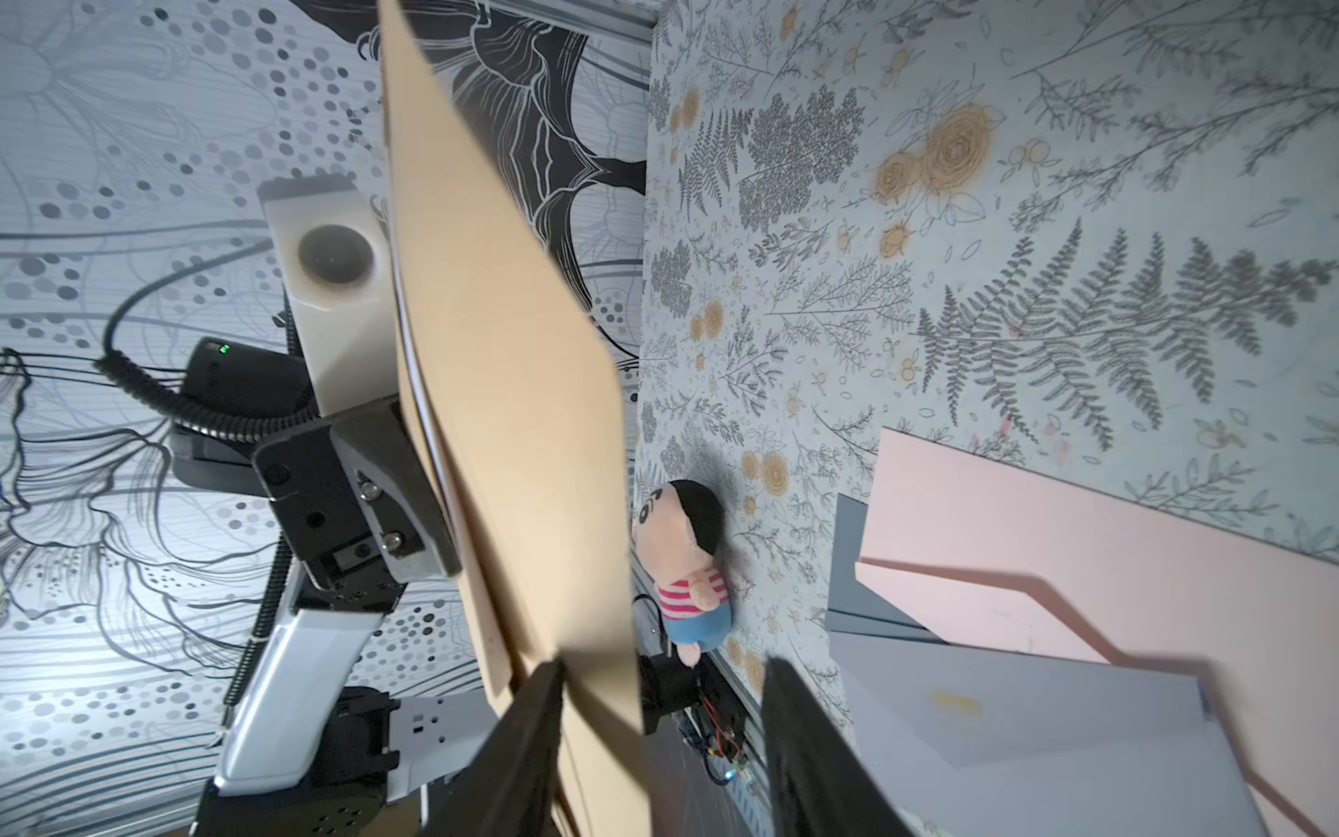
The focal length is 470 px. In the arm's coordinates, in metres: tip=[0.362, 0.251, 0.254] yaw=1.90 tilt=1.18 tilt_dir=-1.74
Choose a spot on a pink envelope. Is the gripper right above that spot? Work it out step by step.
Pink envelope: at (1174, 594)
Where the gripper would land: (666, 686)
Offset right in the picture ≈ -0.004 m
Offset up in the picture ≈ -0.020 m (measured parallel to the ground, though from here the point appears above the landing spot)
Picture right, in the arm's axes = (cos(yaw), sin(yaw)) = (cos(1.90), sin(1.90)) = (-0.323, 0.946)
Picture up, in the arm's axes = (-sin(yaw), cos(yaw)) = (-0.946, -0.323)
Move = offset right × picture right + offset up × picture up = -0.004 × (-0.323, 0.946) + (-0.020) × (-0.946, -0.323) = (0.020, 0.003) m
Target = tip + move = (0.362, 0.251) + (0.020, 0.003) = (0.382, 0.254) m
Distance to move = √(0.020² + 0.003²) = 0.02022 m
Lined up (within 0.02 m)? 0.02022 ≥ 0.02, so no
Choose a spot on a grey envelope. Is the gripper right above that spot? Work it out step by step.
Grey envelope: at (1025, 745)
Where the gripper would land: (666, 686)
Offset right in the picture ≈ -0.052 m (measured parallel to the ground, though from here the point appears right of the landing spot)
Offset up in the picture ≈ -0.107 m
Picture right, in the arm's axes = (cos(yaw), sin(yaw)) = (cos(1.90), sin(1.90)) = (-0.323, 0.946)
Picture up, in the arm's axes = (-sin(yaw), cos(yaw)) = (-0.946, -0.323)
Move = offset right × picture right + offset up × picture up = -0.052 × (-0.323, 0.946) + (-0.107) × (-0.946, -0.323) = (0.118, -0.015) m
Target = tip + move = (0.362, 0.251) + (0.118, -0.015) = (0.480, 0.236) m
Distance to move = √(0.118² + (-0.015)²) = 0.119 m
Lined up (within 0.02 m)? 0.119 ≥ 0.02, so no
